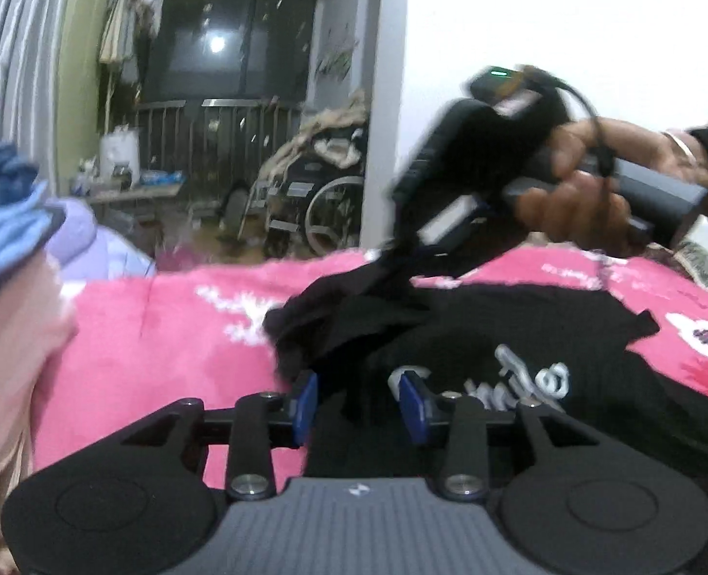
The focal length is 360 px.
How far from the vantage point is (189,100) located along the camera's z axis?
2478 millimetres

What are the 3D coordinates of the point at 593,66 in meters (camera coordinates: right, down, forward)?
(1.107, -1.027, 1.183)

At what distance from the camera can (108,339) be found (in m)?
0.266

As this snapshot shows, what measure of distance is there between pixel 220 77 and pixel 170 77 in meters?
0.424

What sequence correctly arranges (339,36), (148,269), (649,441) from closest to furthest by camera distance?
(649,441) < (148,269) < (339,36)

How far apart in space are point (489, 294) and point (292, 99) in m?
3.020

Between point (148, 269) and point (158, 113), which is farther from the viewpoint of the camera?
point (158, 113)

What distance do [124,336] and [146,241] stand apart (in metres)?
1.815

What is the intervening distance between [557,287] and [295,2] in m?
3.335

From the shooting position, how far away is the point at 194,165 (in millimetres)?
2670

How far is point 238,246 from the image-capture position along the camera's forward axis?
203.2 cm

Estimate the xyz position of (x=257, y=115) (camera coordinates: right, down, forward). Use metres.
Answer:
(-0.801, -1.432, 2.724)

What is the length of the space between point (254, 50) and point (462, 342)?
319.7 centimetres

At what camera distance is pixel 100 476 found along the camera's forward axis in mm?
51

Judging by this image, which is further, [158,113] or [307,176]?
[158,113]

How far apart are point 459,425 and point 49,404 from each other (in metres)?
0.265

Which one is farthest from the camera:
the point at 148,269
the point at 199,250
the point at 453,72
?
the point at 199,250

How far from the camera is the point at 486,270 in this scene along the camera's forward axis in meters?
0.552

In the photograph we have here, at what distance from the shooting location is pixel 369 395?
242mm

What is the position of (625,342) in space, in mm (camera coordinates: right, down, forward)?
(332, 67, 352)

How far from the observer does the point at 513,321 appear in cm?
36.8

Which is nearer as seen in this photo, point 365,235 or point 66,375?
point 66,375

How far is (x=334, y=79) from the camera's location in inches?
95.56
